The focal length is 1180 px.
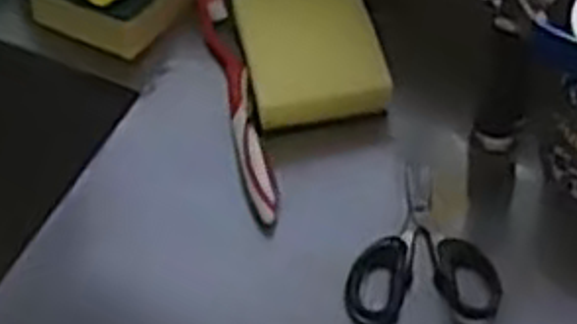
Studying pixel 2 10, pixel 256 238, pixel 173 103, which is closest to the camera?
pixel 256 238

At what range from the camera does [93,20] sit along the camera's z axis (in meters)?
0.717

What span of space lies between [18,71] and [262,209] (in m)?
0.632

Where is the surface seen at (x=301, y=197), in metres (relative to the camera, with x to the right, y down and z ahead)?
(0.007, 0.020, 0.658)

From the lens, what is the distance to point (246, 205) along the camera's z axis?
64.9 centimetres

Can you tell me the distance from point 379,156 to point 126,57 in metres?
0.166

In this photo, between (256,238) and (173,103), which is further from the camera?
(173,103)

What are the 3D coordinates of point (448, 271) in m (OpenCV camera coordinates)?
(0.084, 0.058, 0.619)

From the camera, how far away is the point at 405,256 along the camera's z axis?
627 mm

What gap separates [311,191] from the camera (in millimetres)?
662

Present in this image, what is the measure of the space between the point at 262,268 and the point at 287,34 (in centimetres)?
14.7

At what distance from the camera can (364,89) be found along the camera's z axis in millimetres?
669

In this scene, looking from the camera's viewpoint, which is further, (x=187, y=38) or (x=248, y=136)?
(x=187, y=38)

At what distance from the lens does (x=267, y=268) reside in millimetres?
625

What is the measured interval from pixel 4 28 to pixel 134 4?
140 millimetres

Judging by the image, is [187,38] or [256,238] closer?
[256,238]

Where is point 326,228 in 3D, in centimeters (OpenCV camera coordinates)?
(2.1, 3.7, 64.8)

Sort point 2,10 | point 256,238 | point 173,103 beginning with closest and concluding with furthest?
point 256,238 → point 173,103 → point 2,10

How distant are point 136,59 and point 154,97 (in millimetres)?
35

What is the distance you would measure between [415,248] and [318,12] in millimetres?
153

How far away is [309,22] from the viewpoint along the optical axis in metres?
0.688

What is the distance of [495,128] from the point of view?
0.674 metres

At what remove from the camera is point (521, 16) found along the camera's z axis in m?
0.551
